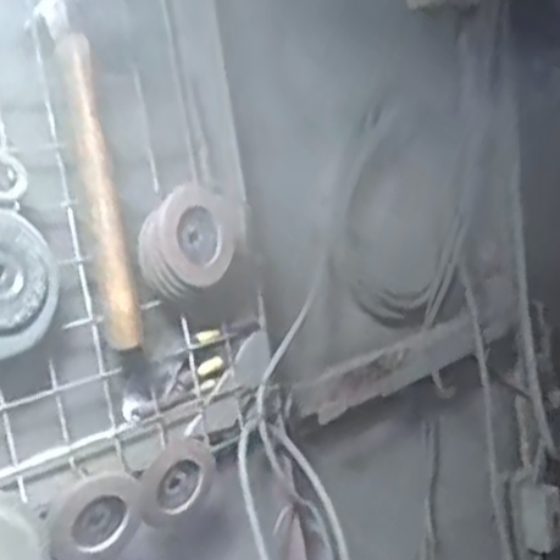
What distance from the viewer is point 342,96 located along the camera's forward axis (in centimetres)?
110.9

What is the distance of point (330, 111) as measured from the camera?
1.13m

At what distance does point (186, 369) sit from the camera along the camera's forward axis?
2.896 feet

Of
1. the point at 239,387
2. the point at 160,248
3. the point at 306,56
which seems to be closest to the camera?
the point at 160,248

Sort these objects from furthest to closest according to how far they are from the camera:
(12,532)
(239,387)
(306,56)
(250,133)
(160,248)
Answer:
(250,133), (306,56), (239,387), (160,248), (12,532)

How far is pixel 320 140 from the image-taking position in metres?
1.18

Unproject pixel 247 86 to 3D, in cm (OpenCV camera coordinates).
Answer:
(-4.2, -24.8, 121.5)

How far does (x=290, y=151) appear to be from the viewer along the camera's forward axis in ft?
3.99

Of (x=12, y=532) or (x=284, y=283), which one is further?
(x=284, y=283)

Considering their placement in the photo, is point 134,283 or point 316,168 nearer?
point 134,283

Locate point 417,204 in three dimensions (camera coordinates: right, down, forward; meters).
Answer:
(0.171, -0.094, 1.164)

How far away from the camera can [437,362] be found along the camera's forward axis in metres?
1.20

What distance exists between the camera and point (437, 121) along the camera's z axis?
106.3 cm

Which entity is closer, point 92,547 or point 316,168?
point 92,547

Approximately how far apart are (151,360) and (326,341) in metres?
0.40

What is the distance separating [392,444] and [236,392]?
0.32m

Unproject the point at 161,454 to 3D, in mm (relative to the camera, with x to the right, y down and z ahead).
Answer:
(-108, 158, 840)

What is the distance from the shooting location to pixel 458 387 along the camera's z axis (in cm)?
111.5

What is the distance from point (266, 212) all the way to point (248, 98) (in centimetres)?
16.2

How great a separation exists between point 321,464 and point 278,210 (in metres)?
0.33

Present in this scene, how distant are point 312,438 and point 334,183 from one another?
0.32 m

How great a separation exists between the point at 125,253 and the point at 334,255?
0.38 m

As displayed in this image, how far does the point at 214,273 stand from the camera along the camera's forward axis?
34.46 inches
